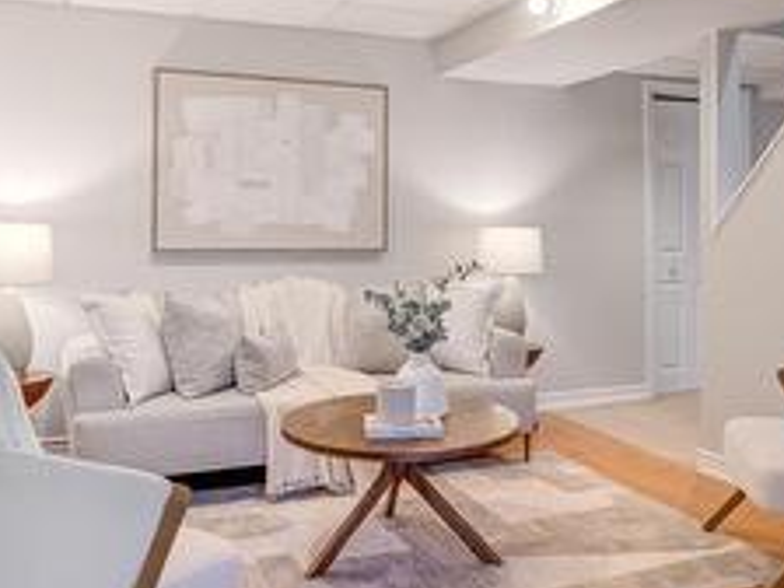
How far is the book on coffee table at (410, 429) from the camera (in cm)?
292.8
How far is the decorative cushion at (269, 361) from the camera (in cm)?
402.7
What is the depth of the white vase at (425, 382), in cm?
310.0
